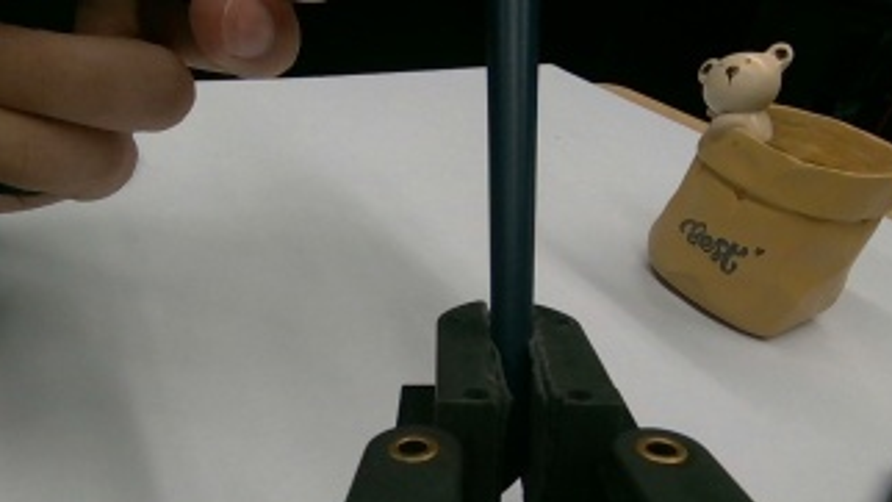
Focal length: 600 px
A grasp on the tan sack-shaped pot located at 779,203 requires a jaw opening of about 73 millimeters.
